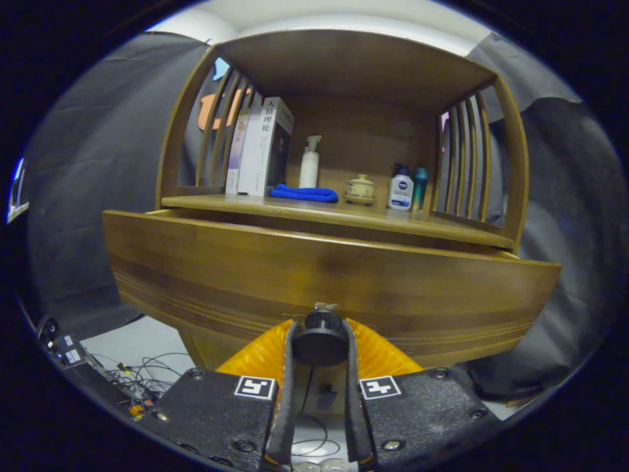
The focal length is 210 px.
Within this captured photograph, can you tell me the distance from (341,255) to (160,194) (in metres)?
0.293

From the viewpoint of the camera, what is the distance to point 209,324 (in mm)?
159

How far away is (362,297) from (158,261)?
17.9 centimetres

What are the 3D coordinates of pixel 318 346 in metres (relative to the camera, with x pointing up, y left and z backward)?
(-0.075, -0.002, -0.110)

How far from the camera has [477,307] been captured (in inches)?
5.46

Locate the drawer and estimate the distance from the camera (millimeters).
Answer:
(330, 282), 142 millimeters

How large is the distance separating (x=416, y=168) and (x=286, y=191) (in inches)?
14.44

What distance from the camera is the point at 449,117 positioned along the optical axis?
37.8 cm

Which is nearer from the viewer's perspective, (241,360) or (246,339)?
(241,360)

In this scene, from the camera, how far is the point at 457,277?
0.135 metres

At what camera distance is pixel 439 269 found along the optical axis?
0.441 feet

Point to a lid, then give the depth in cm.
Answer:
(363, 180), 48.9 cm

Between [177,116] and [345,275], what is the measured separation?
35.7cm

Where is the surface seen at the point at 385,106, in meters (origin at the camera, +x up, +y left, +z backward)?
(0.444, -0.205, -0.484)

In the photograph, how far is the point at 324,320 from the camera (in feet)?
0.406

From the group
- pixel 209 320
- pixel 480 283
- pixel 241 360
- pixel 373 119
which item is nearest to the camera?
pixel 241 360

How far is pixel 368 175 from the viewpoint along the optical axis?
0.544 meters

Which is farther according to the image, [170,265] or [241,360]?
[170,265]

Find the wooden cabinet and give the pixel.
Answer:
(350, 72)

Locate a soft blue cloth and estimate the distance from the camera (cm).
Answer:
(304,193), 43.2 cm

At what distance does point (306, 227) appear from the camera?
0.262 metres

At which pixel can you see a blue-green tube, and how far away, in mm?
(419, 187), 517 mm

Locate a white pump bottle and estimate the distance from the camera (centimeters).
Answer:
[309, 162], 50.6 centimeters
